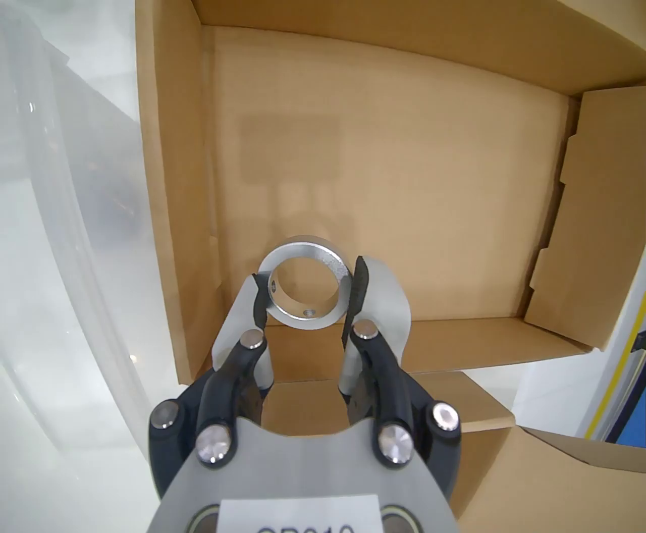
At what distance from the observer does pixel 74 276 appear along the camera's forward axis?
178mm

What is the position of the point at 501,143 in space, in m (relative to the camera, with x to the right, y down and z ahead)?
(0.154, -0.101, 0.191)

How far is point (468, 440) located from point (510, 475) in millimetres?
42

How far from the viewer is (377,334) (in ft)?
0.271

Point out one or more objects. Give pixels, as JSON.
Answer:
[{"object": "silver metal ring", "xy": [303, 288]}]

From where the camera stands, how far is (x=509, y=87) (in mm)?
176

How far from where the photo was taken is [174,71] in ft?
0.353

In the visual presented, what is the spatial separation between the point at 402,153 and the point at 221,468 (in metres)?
0.204

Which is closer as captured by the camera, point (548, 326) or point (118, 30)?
point (118, 30)

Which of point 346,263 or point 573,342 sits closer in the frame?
point 346,263

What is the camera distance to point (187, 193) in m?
0.129

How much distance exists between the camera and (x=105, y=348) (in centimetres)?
19.9

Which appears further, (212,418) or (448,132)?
(448,132)

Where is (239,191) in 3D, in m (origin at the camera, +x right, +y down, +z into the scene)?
(-0.057, -0.052, 0.175)

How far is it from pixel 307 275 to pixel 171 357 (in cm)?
14.0

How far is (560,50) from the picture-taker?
127 millimetres

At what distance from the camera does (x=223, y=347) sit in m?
0.089

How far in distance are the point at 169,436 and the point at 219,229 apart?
0.463 ft
